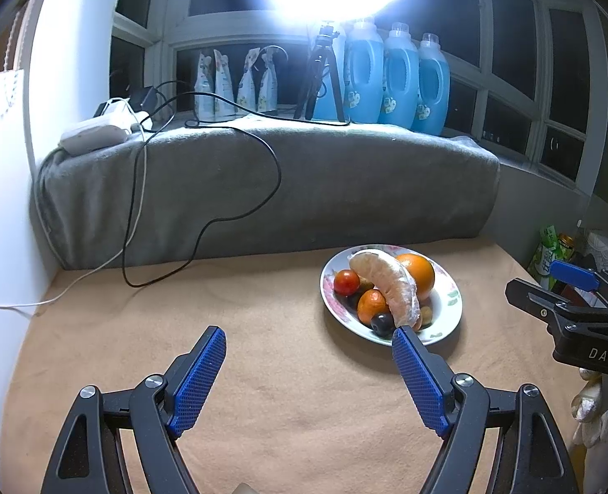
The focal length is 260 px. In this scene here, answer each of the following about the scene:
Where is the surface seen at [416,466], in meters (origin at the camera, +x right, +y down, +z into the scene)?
(0.091, 0.177, 0.134)

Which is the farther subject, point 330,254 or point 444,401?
point 330,254

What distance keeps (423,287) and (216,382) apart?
0.237 m

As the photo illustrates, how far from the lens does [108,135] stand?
0.253 m

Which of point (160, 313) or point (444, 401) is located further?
point (160, 313)

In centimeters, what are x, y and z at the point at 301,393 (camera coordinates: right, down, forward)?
(-0.2, 13.2, 20.4)

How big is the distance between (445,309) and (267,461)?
0.253m

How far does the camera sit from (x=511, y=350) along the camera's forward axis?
219mm

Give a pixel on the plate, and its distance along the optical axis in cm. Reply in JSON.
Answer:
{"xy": [451, 304], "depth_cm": 26.7}

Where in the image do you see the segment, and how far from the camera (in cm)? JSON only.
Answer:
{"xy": [391, 286], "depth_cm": 24.5}

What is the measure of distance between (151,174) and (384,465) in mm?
405

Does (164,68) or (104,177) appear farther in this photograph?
(164,68)

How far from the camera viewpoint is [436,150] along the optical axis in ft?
1.117

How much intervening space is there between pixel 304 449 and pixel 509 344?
275mm

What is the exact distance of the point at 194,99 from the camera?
25.47 inches

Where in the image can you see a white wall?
(7, 192)

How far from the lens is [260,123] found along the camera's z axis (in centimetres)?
30.6

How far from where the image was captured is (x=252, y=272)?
347 mm

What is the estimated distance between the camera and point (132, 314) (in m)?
0.263

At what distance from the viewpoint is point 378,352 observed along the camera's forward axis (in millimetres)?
244
